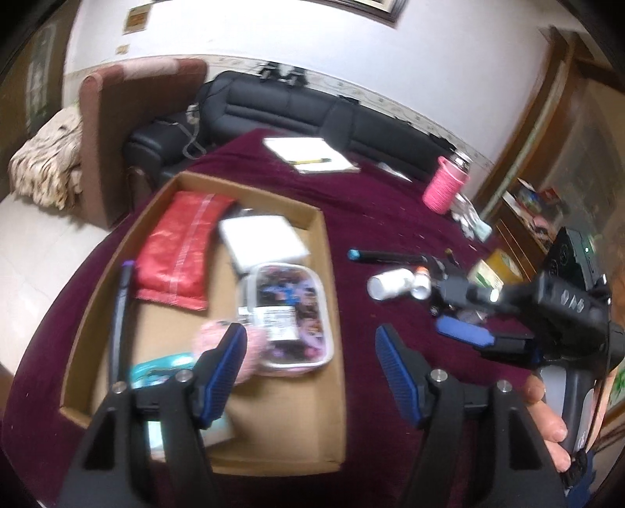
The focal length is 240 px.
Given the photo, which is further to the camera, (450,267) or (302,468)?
(450,267)

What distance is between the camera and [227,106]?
1.192 m

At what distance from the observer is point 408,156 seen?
54.52 inches

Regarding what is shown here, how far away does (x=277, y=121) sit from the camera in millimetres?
1246

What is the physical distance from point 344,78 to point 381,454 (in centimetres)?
180.1

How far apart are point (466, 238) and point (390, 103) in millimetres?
1312

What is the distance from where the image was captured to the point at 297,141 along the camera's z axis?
0.575m

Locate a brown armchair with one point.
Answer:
[116,117]

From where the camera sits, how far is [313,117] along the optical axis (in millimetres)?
1253

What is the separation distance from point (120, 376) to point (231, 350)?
0.406 feet

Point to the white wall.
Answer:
(273, 35)

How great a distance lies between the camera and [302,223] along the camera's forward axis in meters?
0.333

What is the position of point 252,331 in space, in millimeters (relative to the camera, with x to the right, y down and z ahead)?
(-43, 50, 167)

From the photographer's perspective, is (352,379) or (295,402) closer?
(295,402)

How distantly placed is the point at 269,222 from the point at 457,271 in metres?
0.277

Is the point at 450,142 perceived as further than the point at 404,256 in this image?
Yes

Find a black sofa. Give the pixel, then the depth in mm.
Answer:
(312,105), 1219 mm

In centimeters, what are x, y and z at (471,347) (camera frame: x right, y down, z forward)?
(24.2, 12.8, 28.9)

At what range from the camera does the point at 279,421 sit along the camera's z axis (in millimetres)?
160

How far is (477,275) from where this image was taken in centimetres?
35.7
